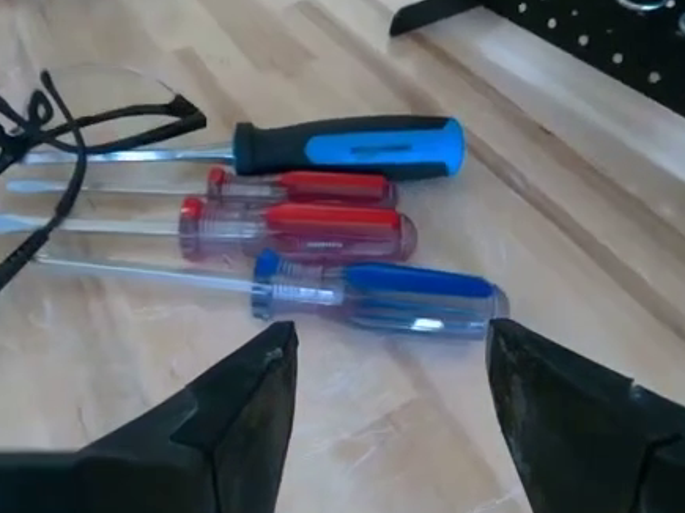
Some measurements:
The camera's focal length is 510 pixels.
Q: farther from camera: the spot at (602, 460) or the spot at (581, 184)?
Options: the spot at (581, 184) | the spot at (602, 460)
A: the spot at (581, 184)
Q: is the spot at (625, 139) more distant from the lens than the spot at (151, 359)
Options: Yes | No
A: Yes
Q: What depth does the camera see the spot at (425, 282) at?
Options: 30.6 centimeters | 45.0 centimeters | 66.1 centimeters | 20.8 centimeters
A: 20.8 centimeters
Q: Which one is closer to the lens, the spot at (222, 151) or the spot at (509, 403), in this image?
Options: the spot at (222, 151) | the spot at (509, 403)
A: the spot at (509, 403)
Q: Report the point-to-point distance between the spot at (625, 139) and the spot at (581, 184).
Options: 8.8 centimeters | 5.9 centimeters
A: 5.9 centimeters
